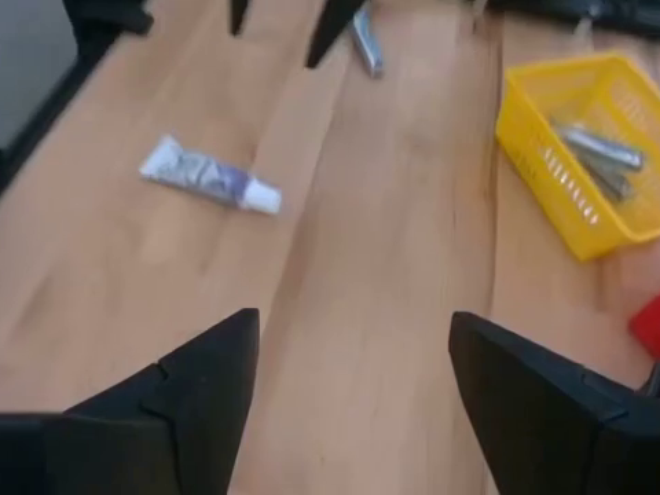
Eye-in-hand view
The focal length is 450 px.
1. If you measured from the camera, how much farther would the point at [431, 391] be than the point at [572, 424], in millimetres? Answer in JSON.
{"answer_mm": 197}
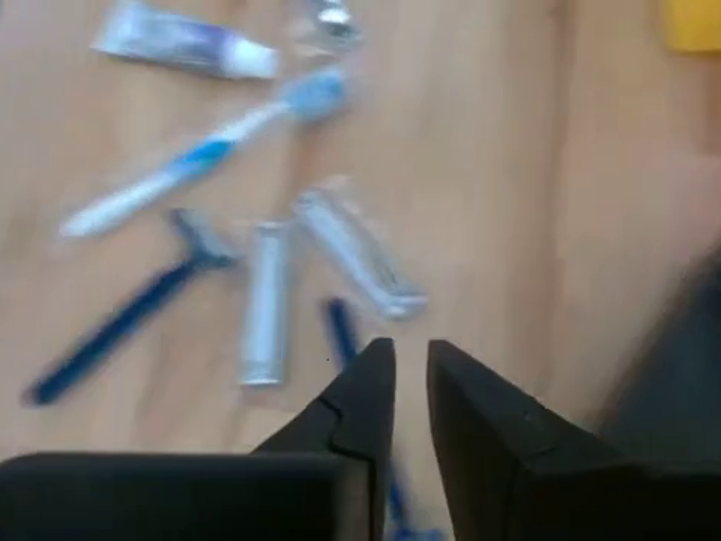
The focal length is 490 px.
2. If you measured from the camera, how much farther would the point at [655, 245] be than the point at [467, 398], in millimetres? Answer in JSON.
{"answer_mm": 156}
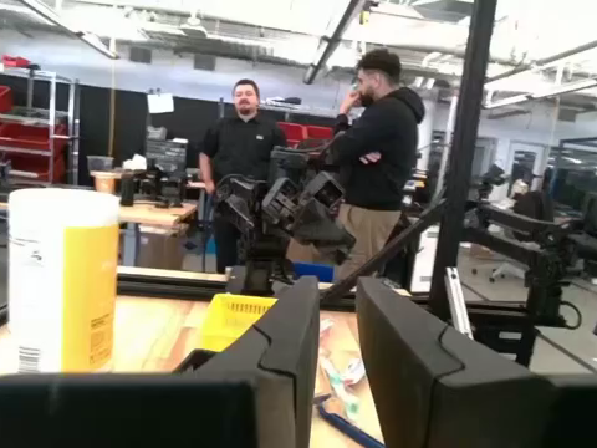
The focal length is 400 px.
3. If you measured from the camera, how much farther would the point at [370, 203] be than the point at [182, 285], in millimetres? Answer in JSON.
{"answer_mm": 881}
